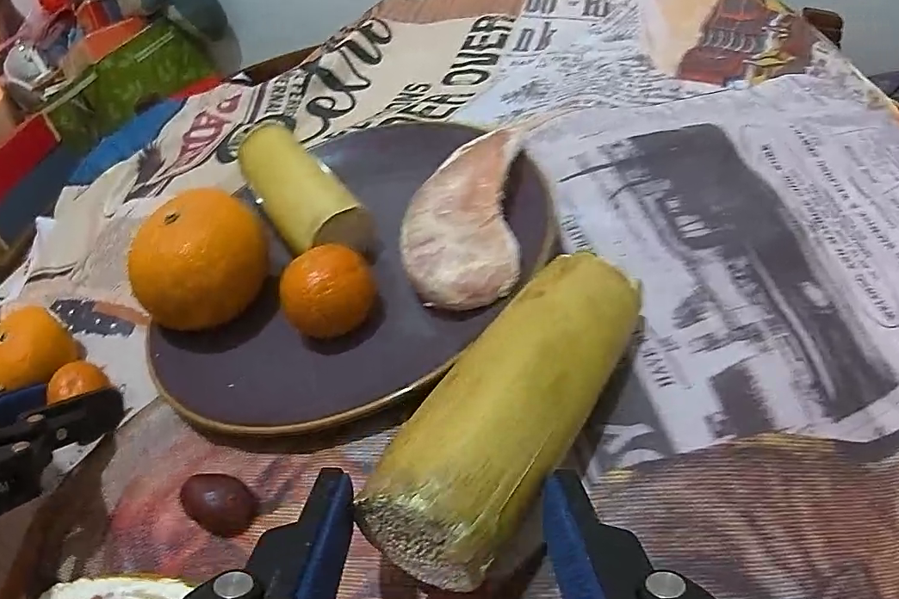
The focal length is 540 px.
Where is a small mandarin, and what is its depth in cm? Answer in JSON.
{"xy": [326, 289], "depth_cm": 19.0}
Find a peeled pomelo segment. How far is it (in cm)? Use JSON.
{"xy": [465, 237], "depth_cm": 19.4}
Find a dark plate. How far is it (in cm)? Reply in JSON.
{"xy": [288, 378], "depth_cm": 20.2}
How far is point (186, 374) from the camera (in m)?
0.21
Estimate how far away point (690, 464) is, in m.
0.14
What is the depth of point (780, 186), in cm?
20.8
